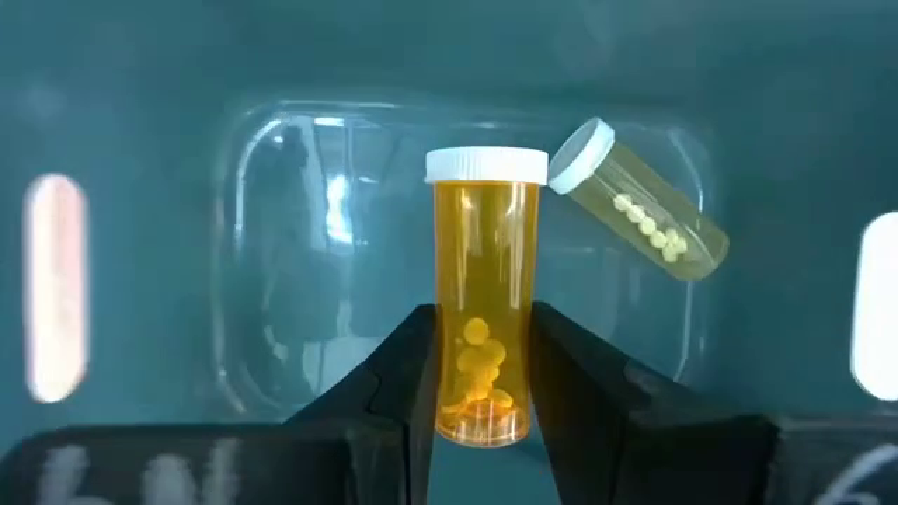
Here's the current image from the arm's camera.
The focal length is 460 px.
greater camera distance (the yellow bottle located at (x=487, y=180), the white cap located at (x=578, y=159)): the white cap
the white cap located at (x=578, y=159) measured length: 0.027 metres
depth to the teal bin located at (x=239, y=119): 0.144 metres
